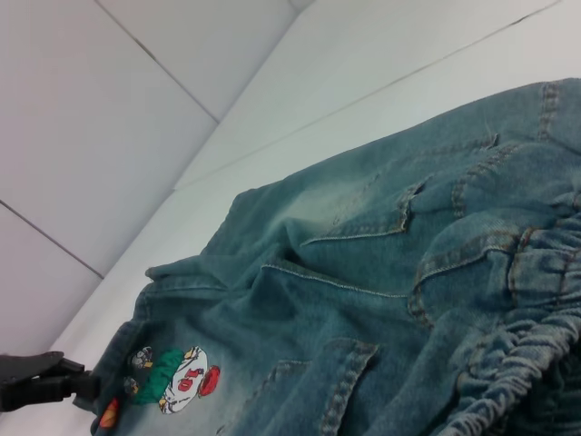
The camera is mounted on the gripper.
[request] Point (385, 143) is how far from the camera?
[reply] 19.2 inches
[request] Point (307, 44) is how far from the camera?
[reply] 41.3 inches
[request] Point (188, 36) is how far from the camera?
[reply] 43.6 inches
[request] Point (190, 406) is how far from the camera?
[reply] 17.2 inches
